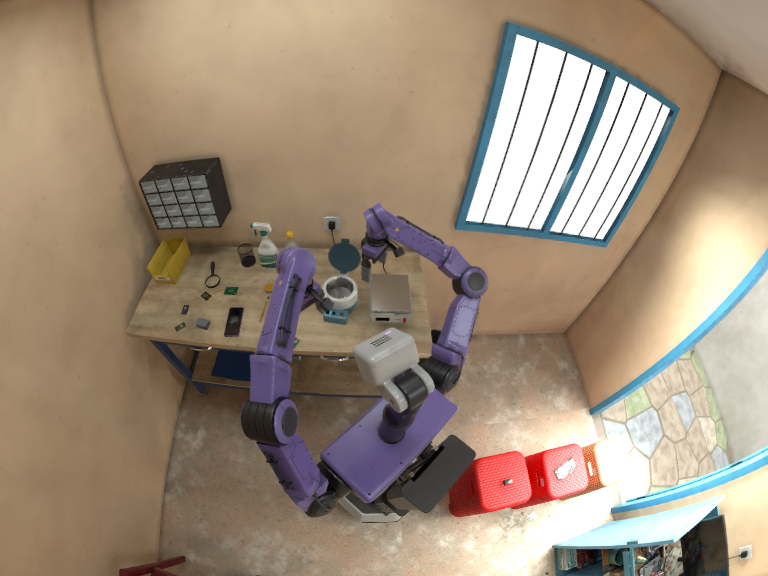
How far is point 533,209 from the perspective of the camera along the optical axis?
145.4 centimetres

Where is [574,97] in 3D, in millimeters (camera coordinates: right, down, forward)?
(833, -833, 971)

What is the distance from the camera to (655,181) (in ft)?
4.068

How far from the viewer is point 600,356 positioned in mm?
1939

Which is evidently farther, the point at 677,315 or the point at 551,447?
the point at 551,447

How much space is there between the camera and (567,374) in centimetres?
217.9

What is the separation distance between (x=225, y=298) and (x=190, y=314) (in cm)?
19.4

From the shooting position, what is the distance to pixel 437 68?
3.106 feet

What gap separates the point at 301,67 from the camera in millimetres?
924

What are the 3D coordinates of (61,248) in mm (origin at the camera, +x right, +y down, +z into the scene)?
(-1340, -164, 751)

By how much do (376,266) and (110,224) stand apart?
4.671 feet

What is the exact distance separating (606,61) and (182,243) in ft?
7.399

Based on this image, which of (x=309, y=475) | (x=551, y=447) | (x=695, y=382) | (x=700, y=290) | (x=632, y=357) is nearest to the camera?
(x=309, y=475)

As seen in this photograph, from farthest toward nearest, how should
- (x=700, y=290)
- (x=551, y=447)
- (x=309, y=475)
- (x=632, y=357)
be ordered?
1. (x=551, y=447)
2. (x=632, y=357)
3. (x=700, y=290)
4. (x=309, y=475)

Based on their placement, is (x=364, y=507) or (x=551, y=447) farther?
(x=551, y=447)

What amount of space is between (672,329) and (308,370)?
2312mm

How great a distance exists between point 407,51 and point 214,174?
3.151 ft

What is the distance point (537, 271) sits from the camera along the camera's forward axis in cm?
183.3

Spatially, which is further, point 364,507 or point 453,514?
point 453,514

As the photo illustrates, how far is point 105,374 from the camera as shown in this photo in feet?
3.371

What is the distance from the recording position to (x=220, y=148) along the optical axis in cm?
114.8

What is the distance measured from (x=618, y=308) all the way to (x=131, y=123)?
3.186 metres

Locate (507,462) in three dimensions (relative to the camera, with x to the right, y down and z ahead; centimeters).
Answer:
(63.6, 89.8, 130.8)
